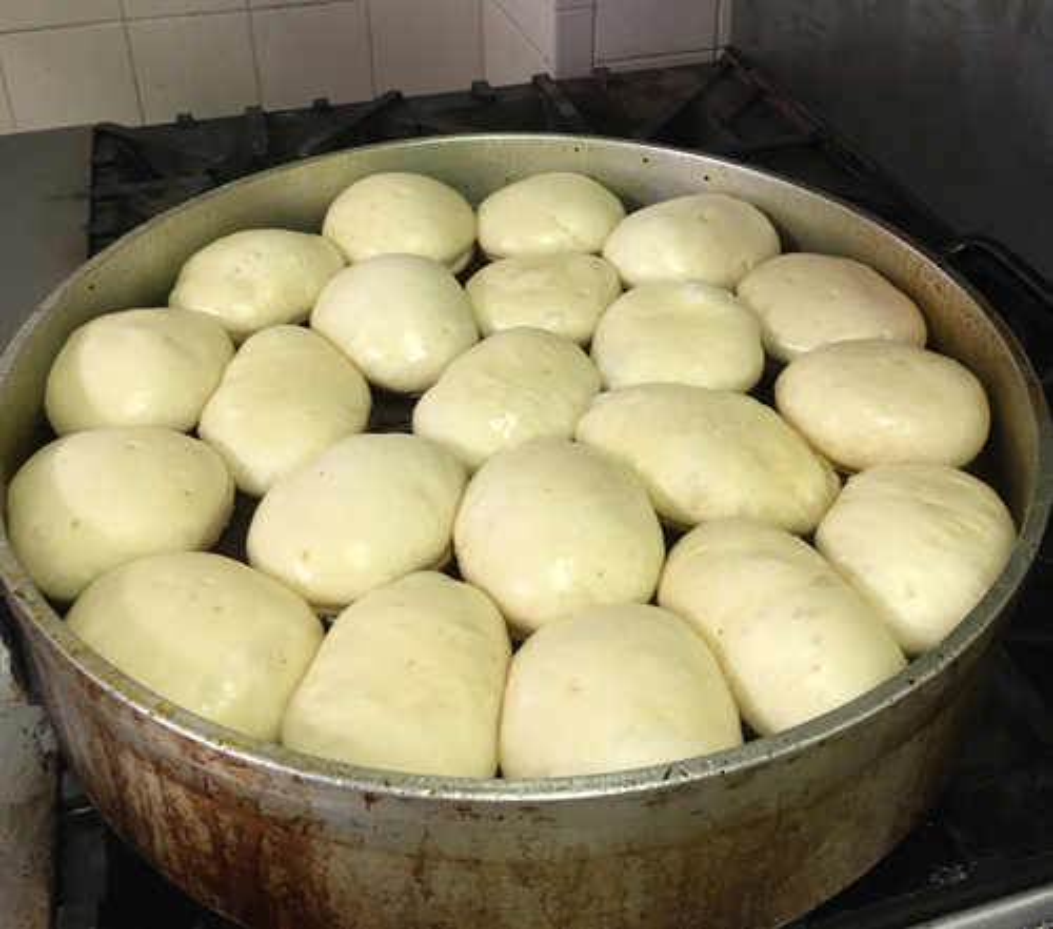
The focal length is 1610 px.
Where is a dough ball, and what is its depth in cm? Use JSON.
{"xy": [710, 456], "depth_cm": 73.4}
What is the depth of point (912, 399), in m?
0.752
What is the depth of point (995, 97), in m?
0.881
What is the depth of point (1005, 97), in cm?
87.3
